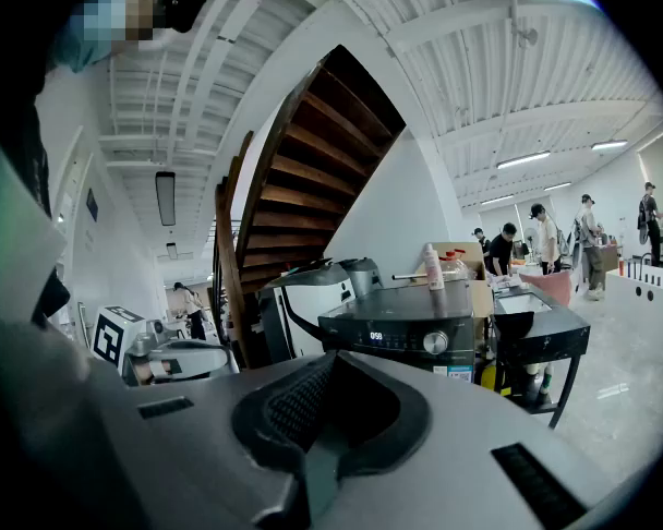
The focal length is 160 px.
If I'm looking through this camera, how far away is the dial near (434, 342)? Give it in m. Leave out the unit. 0.368
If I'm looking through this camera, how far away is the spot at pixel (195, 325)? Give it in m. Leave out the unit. 3.496
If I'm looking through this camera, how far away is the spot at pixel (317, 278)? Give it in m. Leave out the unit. 1.027
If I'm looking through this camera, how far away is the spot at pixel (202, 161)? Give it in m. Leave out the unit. 1.302
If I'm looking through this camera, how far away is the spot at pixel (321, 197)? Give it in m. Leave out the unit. 1.838
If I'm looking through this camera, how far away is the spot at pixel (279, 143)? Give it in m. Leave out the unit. 1.032
